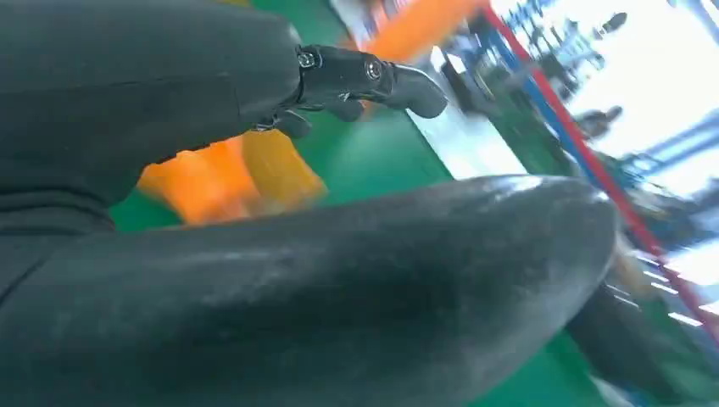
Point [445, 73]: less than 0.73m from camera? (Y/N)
N
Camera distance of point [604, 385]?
0.646m
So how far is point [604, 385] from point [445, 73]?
0.795m
